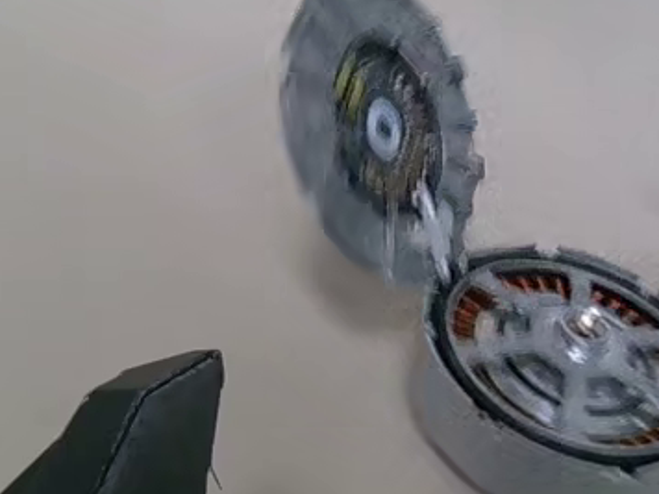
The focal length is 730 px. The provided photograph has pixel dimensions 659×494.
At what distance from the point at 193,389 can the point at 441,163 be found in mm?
135

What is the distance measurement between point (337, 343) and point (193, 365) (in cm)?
12.9

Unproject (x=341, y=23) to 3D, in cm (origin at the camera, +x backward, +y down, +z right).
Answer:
(-20.0, -6.0, 0.4)

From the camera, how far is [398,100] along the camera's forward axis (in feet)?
0.695

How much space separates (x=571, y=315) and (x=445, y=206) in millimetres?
47

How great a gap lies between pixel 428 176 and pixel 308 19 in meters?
0.054

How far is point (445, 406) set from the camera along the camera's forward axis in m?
0.178

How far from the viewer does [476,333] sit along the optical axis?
190 millimetres

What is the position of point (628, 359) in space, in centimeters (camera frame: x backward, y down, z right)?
(-18.9, 3.0, 8.0)

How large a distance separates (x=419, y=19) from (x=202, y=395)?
0.154 m

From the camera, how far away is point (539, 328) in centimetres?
19.5

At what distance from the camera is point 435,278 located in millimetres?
206

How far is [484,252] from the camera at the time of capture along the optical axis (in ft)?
0.716

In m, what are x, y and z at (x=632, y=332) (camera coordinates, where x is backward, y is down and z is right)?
(-0.199, 0.024, 0.085)

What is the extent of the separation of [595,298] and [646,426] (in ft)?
0.159

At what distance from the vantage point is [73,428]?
0.246 ft

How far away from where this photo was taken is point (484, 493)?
18.6cm

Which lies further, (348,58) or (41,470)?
(348,58)

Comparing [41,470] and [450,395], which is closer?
[41,470]

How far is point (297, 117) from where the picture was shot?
0.193 m

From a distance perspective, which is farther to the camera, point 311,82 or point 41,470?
point 311,82
